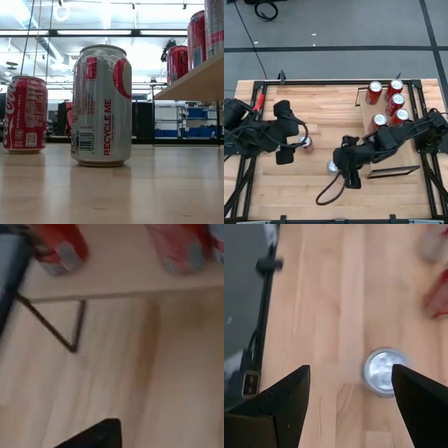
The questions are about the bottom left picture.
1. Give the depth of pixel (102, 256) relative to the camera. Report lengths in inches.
20.5 in
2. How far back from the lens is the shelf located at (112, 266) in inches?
19.9 in
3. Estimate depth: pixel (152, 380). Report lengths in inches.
22.4 in
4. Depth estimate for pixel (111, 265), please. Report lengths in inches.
20.0 in
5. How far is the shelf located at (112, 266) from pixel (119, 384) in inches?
6.9 in
